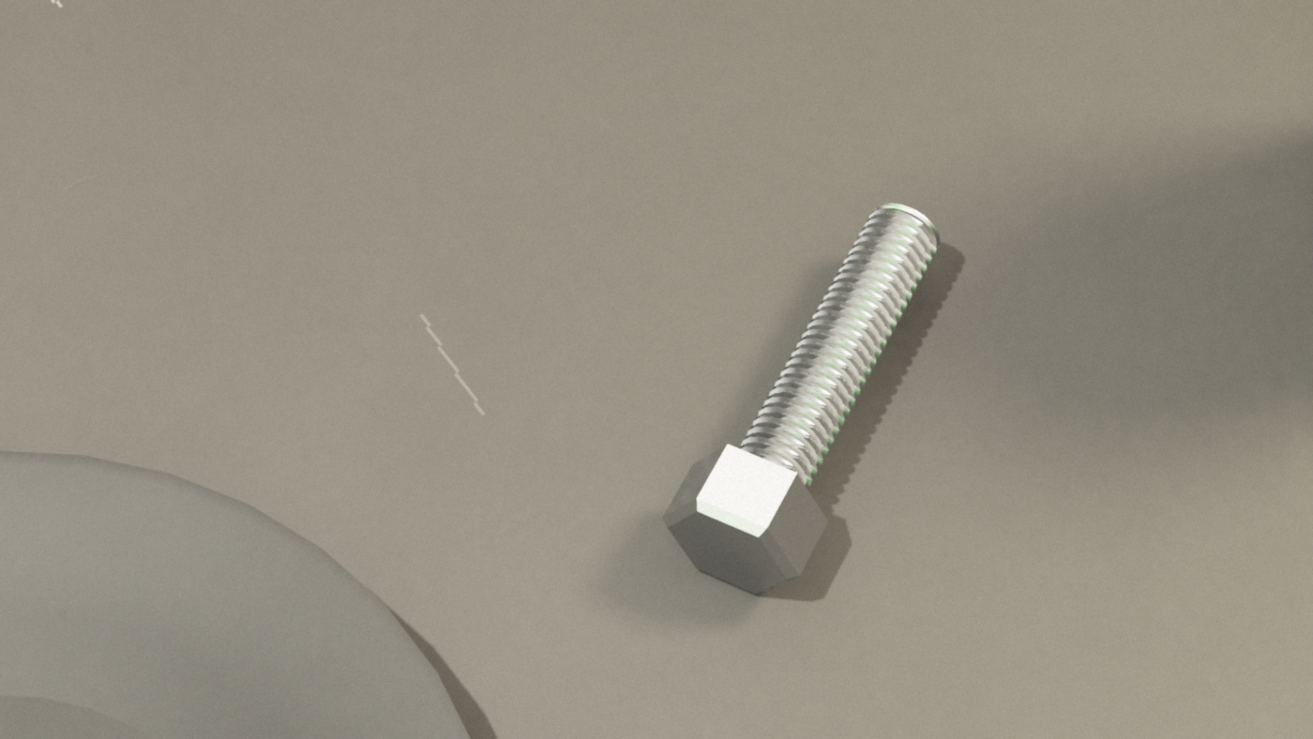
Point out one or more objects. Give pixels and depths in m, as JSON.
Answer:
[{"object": "bolt", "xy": [766, 481], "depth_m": 0.485}]

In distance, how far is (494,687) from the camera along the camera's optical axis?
0.489 m

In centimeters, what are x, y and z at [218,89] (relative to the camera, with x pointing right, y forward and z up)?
(-9.7, 57.1, 6.2)

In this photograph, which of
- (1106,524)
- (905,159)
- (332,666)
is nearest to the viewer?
(332,666)

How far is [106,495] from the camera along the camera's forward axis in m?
0.489

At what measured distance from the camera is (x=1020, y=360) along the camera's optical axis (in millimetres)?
531

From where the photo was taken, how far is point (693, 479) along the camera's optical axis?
49.4 centimetres

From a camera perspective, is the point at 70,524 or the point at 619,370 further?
the point at 619,370

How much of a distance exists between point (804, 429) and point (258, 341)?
0.383ft

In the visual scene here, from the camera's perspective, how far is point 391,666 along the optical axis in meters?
0.469

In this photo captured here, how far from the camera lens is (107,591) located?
1.597 feet

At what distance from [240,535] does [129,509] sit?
2.3 centimetres

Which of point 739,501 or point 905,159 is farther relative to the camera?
point 905,159

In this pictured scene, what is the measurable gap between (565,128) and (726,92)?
0.120ft

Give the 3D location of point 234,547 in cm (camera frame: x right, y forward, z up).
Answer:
(-7.9, 48.4, -3.3)

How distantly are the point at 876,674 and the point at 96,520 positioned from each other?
0.150 metres

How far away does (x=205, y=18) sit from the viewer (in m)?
0.583

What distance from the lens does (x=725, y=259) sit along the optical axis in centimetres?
54.5
